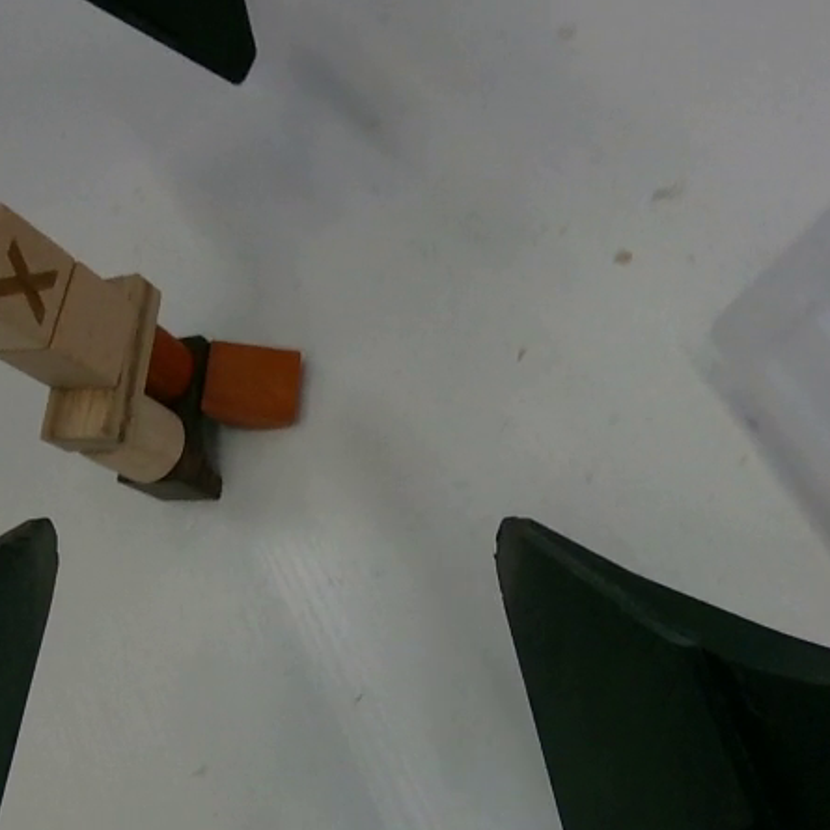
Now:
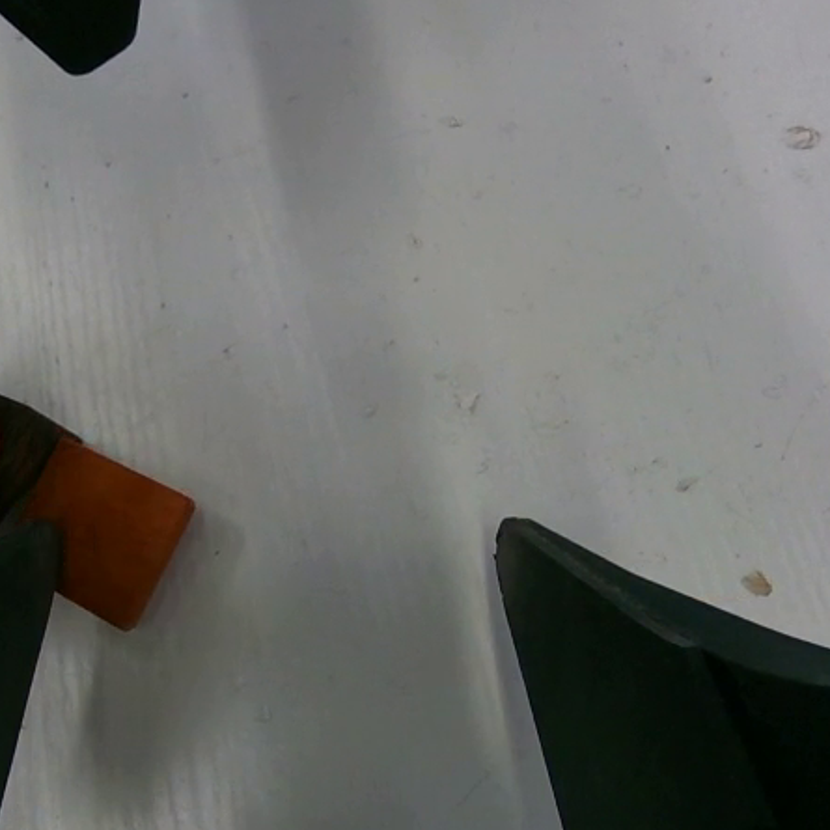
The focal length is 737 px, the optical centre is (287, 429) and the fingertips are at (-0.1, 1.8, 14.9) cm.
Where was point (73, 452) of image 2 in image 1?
[222, 347]
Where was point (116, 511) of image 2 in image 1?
[255, 373]
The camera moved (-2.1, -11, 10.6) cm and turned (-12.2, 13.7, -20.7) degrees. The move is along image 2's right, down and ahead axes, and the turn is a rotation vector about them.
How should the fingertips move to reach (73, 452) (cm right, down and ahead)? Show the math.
In image 1: (222, 347)
Lens distortion: small
Without the rotation = (222, 347) rotated by (12.2, -13.7, 20.7) degrees = (100, 123)
Parallax in y = 123 - 452 = -329 px
Pixels from centre = 123 - 429 = -306 px
Depth = (focal length * move down - pixels from centre * move ahead) / parallax = (737 * (-11) - (-306) * 10.6) / (-329) = (-8107 - (-3243.6)) / (-329) = -4863.4 / (-329) = 14.8 cm
Right of the camera = (x - centre x) * depth / focal length = (73 - 287) * 14.8 / 737 = -4.3 cm
Down from the camera = (y - centre y) * depth / focal length = (452 - 429) * 14.8 / 737 = 0.5 cm
Offset = (right, down, depth) - fingertips = (-4.3, 0.5, 14.8) - (-0.1, 1.8, 14.9) = (-4.2, -1.3, -0.1) cm
Between the fingers? maybe
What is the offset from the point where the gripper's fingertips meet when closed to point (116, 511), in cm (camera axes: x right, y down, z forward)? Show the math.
In image 1: (255, 373)
Lens distortion: small
Without the rotation = (255, 373) rotated by (12.2, -13.7, 20.7) degrees = (125, 166)
Parallax in y = 166 - 511 = -345 px
Pixels from centre = 166 - 429 = -263 px
Depth = (focal length * move down - pixels from centre * move ahead) / parallax = (737 * (-11) - (-263) * 10.6) / (-345) = (-8107 - (-2787.8)) / (-345) = -5319.2 / (-345) = 15.4 cm
Right of the camera = (x - centre x) * depth / focal length = (116 - 287) * 15.4 / 737 = -3.6 cm
Down from the camera = (y - centre y) * depth / focal length = (511 - 429) * 15.4 / 737 = 1.7 cm
Offset = (right, down, depth) - fingertips = (-3.6, 1.7, 15.4) - (-0.1, 1.8, 14.9) = (-3.5, -0.1, 0.5) cm
Between the fingers? maybe
